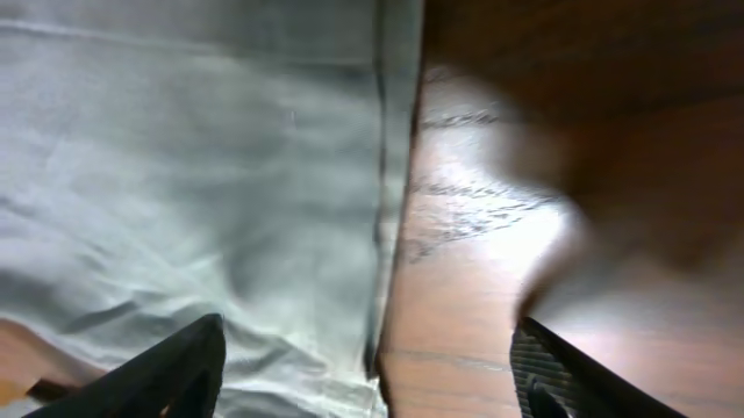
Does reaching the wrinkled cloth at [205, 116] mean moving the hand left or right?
Left
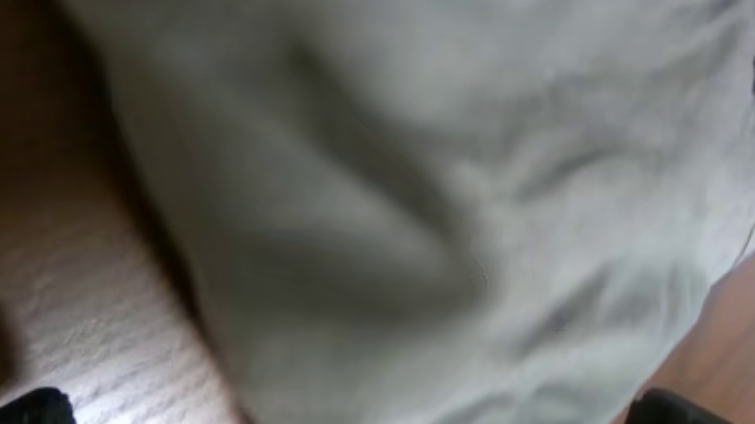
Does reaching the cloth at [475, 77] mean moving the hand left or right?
Right
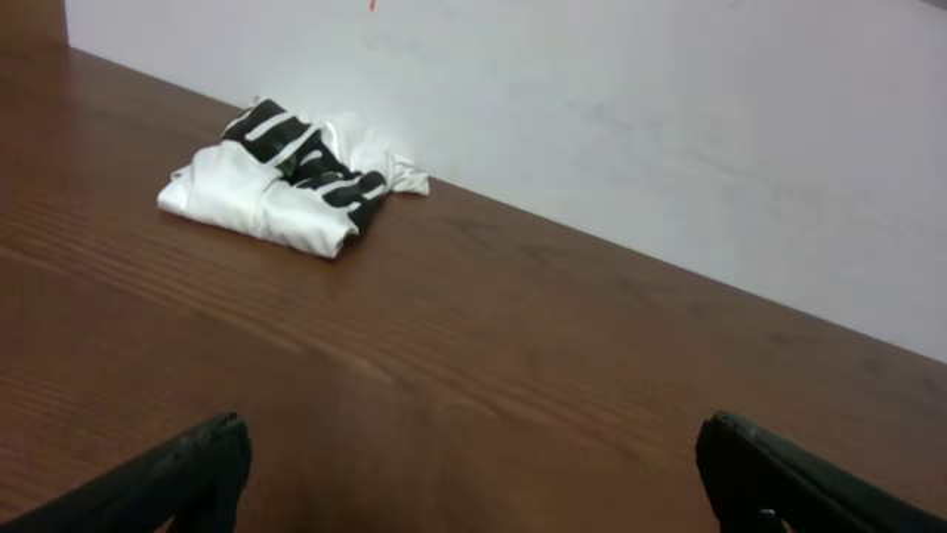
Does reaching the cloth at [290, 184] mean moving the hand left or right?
Left
